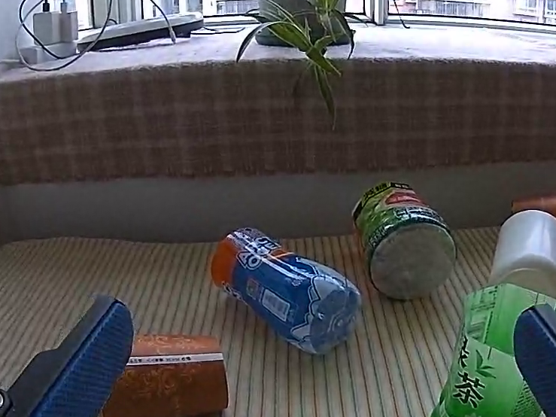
Judging by the image, how wide do you think the blue bottle @ <288, 300> is? Answer: ~2.3 inches
Estimate the camera's range to the green-labelled can @ <404, 250>. Answer: ~15.7 inches
Depth comparison between the orange paper cup @ <168, 385> and the green tea bottle @ <489, 388>: which is farther? Answer: the orange paper cup
